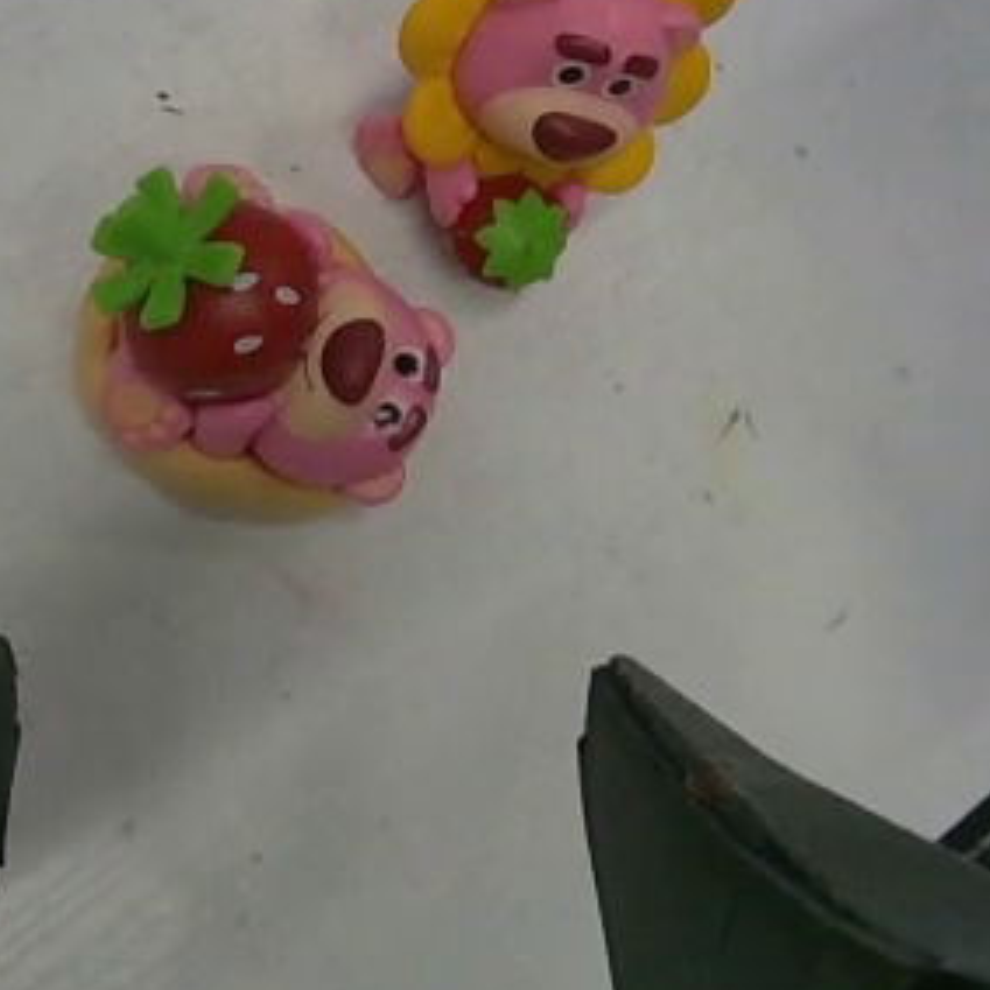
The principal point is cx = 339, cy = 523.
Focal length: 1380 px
so where's the flower toy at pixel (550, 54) relative to the camera? x, y, z please, in inches, axes x right, y down, z forward. [1.3, -2.9, 8.6]
